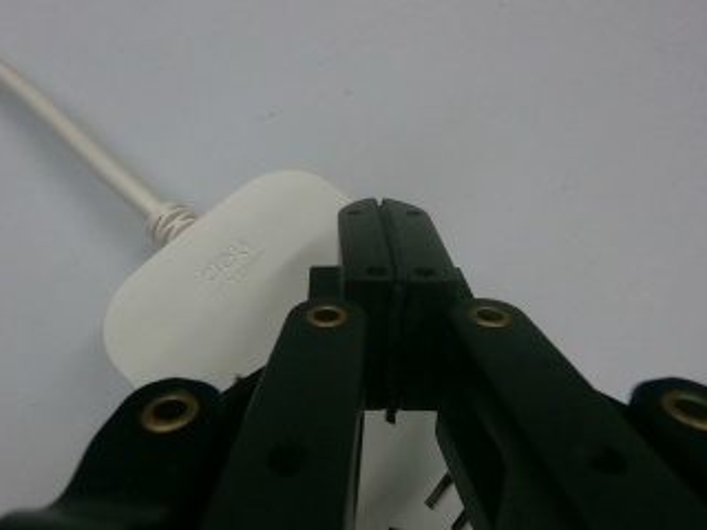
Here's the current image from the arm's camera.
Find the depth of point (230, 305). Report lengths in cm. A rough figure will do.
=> 11 cm
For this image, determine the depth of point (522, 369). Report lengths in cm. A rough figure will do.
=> 7 cm
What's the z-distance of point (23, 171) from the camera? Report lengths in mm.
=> 163 mm
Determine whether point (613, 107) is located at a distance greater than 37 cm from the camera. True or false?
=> false
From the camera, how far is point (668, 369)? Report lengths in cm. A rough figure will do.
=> 14 cm
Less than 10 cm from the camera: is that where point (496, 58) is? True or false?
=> false
